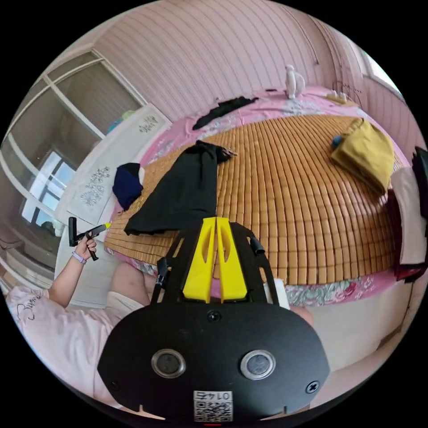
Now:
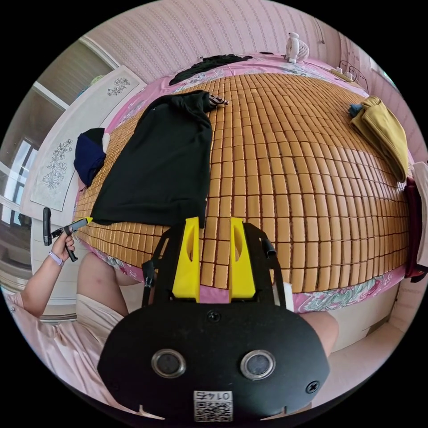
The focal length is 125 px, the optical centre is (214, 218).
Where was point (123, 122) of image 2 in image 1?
[155, 160]
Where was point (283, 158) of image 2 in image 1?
[268, 201]
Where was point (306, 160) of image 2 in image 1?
[284, 200]
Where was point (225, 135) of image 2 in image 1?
[233, 184]
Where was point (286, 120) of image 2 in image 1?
[275, 169]
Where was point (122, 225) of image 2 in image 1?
[161, 242]
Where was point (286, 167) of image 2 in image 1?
[269, 207]
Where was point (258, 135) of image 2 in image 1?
[254, 185]
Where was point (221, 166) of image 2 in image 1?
[229, 208]
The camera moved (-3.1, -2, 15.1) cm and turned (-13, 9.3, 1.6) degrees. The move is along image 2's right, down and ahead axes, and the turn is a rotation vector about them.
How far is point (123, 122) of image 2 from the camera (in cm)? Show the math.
Same point in image 1: (155, 160)
Lens distortion: too large to triangulate
Depth by eye ≈ 62.0 cm
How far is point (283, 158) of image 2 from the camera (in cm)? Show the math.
Same point in image 1: (268, 201)
Lens distortion: too large to triangulate
Depth by eye ≈ 20.7 cm
